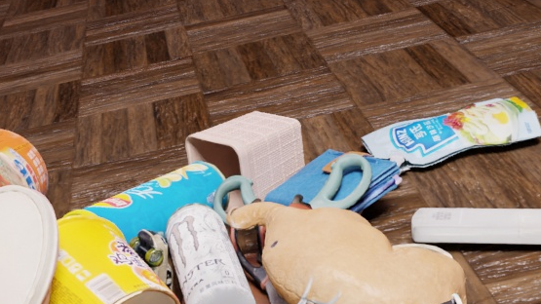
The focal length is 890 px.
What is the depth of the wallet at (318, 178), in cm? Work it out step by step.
Opposite edges: (264, 200), (399, 168)
Actual span across the view ≈ 14.9 cm
Span in pixels = sqrt((399 - 264)^2 + (200 - 168)^2) = 139 px
Distance = focal length * actual span / span in pixels = 890 * 14.9 / 139 = 95.4 cm
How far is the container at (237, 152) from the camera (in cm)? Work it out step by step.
Opposite edges: (186, 154), (303, 154)
Actual span across the view ≈ 13.6 cm
Span in pixels = 303 - 186 = 117 px
Distance = focal length * actual span / span in pixels = 890 * 13.6 / 117 = 103.5 cm
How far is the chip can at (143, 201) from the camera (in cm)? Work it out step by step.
Opposite edges: (63, 218), (205, 161)
Actual span across the view ≈ 16.0 cm
Span in pixels = sqrt((205 - 63)^2 + (218 - 161)^2) = 153 px
Distance = focal length * actual span / span in pixels = 890 * 16.0 / 153 = 93.1 cm
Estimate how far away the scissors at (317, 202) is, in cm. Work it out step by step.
Opposite edges: (237, 245), (368, 160)
Actual span across the view ≈ 15.9 cm
Span in pixels = sqrt((368 - 237)^2 + (245 - 160)^2) = 156 px
Distance = focal length * actual span / span in pixels = 890 * 15.9 / 156 = 90.7 cm
